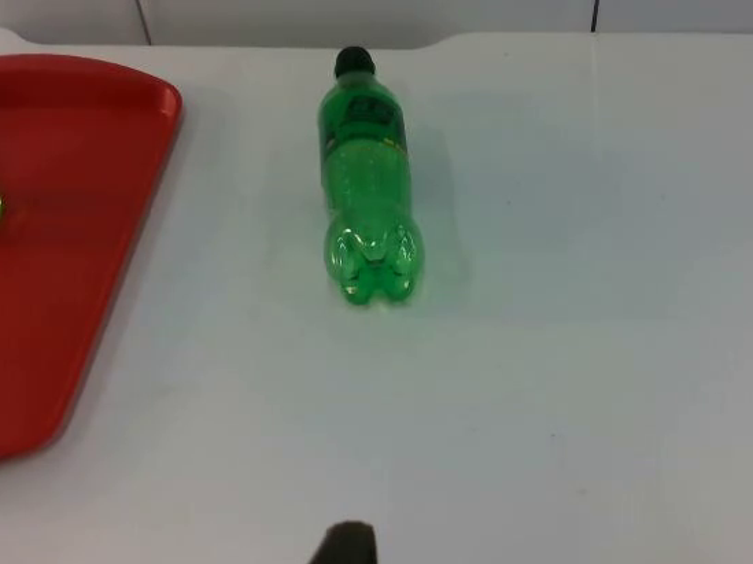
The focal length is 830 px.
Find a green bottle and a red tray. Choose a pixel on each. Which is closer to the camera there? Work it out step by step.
Green bottle: pixel (373, 238), depth ≈ 50.0 cm
Red tray: pixel (74, 133), depth ≈ 65.2 cm
Compare the depths: 50.0 < 65.2
Closer: green bottle
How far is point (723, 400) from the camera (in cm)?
46.9
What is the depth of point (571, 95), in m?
0.67
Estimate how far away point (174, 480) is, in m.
0.45
